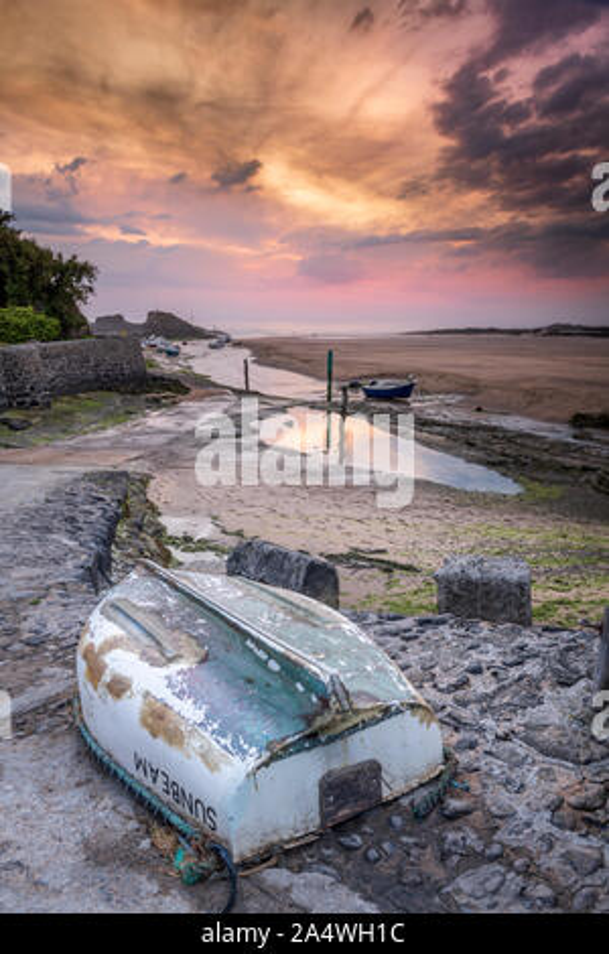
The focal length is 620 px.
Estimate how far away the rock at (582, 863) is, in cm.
327.9
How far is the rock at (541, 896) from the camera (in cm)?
306.1
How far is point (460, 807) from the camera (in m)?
3.614
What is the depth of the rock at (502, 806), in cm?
369.1
